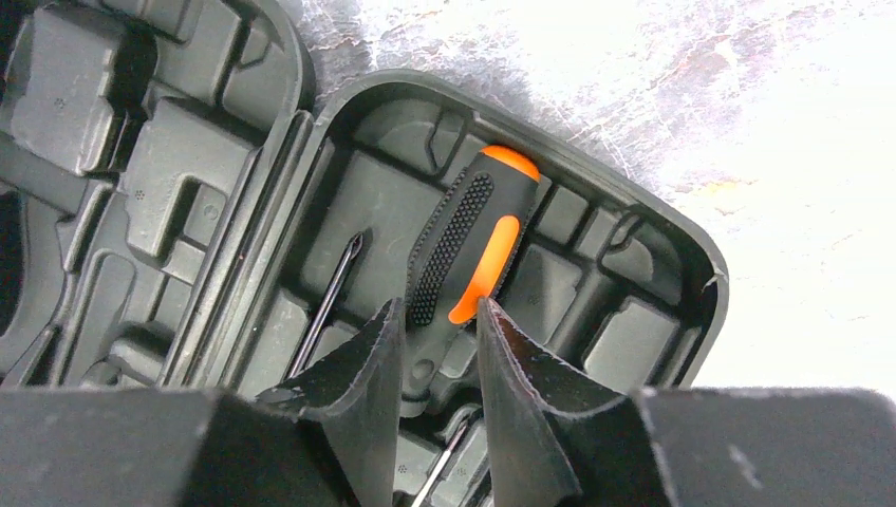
- In a mirrored copy of the camera image, which side of the thin dark metal rod seen at <309, 340> would the black-and-orange screwdriver seen at <468, 242> appear on: left or right?
- left
- To get the case seen at <191, 192> out of the picture by the longest sideways route, do I slide it right or left?
- right
- Which half of the photo should I crop off to keep the part of the case seen at <191, 192>, left or right?
- right
- If a wiper moved leftward across the whole photo, which would it pass later, the thin dark metal rod seen at <309, 340> or the black-and-orange screwdriver seen at <468, 242>?
- the thin dark metal rod
